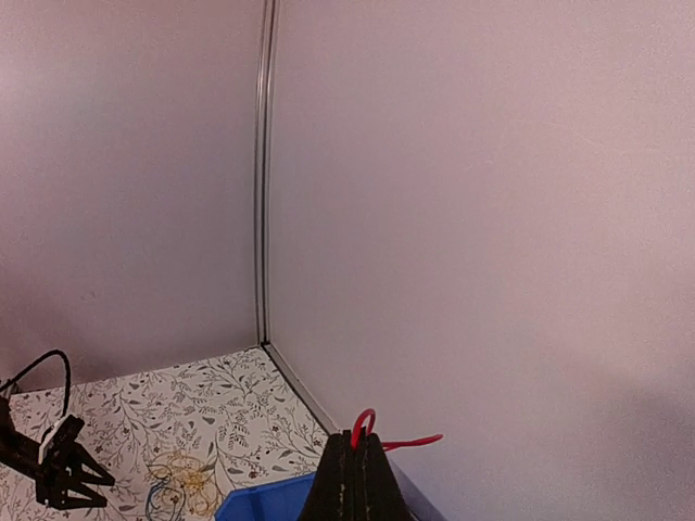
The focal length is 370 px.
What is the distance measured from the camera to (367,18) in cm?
46.4

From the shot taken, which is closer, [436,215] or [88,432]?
[436,215]

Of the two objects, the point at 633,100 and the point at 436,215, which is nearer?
the point at 633,100

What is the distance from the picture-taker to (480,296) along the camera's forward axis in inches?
15.01

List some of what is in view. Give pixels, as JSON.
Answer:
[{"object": "red cable", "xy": [413, 443]}]

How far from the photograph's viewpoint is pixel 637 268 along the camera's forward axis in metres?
0.234

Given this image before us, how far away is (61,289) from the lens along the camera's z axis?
681 mm

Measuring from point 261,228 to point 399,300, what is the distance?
51.0cm

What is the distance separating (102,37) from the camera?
0.557 m

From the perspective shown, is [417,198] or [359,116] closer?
[417,198]

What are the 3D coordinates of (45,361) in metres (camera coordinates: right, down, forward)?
(-0.772, 0.264, 0.695)

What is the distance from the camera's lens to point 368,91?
1.613 ft

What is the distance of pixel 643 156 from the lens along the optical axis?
0.709ft

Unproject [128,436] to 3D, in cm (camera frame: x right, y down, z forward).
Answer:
(-44.7, 36.3, 60.0)

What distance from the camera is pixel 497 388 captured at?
0.370m

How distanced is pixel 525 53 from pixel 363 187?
0.303 m

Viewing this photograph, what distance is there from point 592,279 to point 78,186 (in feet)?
2.925

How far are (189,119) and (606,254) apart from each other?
2.627 feet
